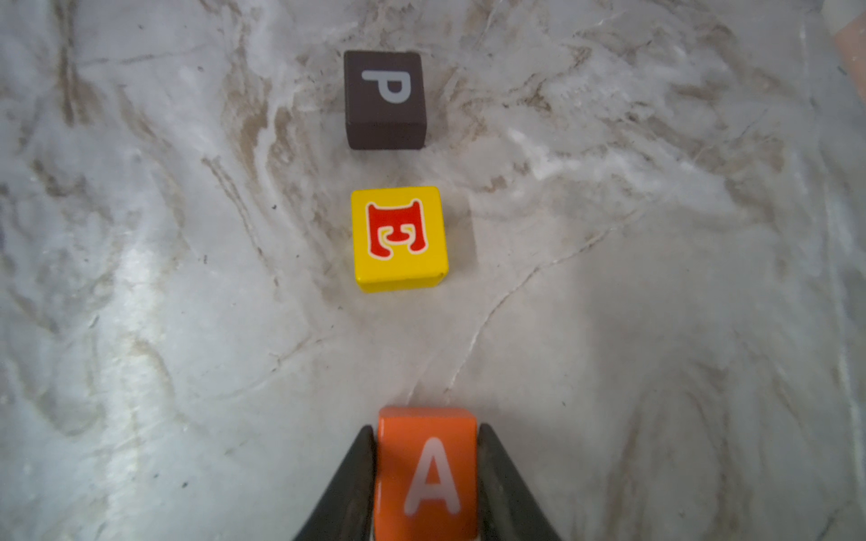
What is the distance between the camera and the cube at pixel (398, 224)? 94 mm or so.
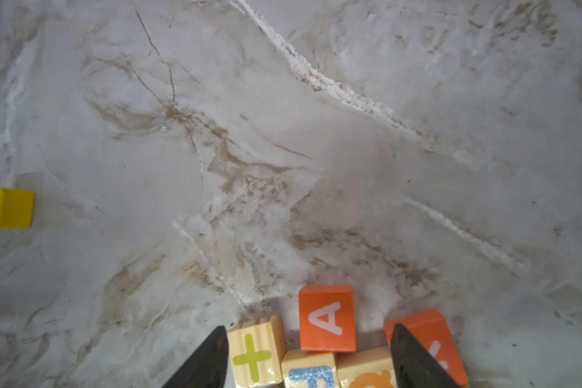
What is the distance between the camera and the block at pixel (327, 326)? 123 mm or so.
